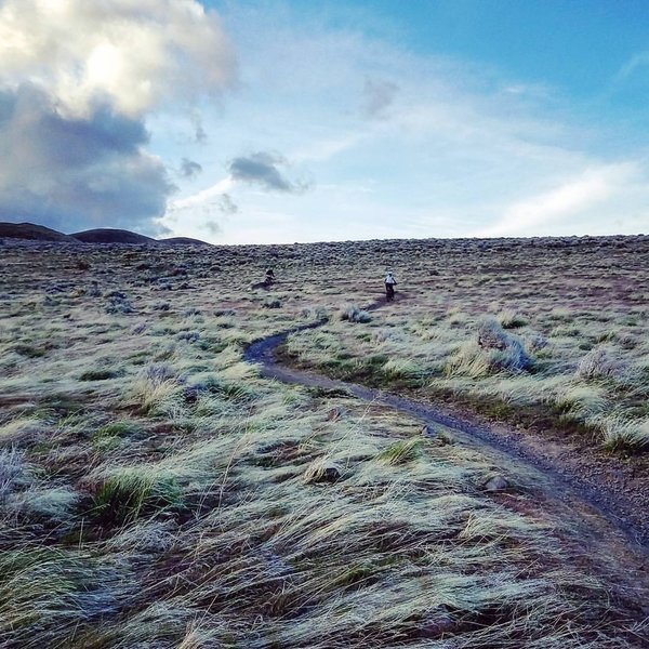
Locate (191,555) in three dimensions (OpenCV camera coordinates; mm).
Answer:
(-952, 1659, 3441)

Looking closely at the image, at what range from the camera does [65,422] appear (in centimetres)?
654

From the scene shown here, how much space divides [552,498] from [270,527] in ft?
9.35

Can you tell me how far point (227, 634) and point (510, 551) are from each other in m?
2.07

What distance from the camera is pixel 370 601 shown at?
2.90 m

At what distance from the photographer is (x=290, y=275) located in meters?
47.4

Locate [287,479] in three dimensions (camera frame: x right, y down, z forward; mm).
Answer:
(-377, 1569, 4844)

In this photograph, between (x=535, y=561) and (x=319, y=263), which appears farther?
(x=319, y=263)

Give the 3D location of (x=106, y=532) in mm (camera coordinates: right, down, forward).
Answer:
(-1715, 1638, 3770)

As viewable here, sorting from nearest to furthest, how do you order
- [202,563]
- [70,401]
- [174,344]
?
[202,563]
[70,401]
[174,344]

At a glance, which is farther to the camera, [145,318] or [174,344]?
[145,318]

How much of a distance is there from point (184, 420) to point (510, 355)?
684 centimetres

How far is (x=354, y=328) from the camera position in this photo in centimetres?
1792

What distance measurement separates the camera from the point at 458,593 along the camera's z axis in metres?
2.96

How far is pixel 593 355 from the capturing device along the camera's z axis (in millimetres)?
9250

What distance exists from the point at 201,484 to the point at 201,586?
1615 mm

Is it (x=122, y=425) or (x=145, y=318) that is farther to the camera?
(x=145, y=318)

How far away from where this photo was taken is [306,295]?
1270 inches

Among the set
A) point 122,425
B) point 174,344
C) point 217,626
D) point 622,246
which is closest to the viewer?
point 217,626

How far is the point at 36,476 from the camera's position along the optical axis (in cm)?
457

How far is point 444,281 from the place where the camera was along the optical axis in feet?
123

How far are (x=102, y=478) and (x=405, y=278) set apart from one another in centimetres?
3757

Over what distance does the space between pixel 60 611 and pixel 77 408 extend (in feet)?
17.2
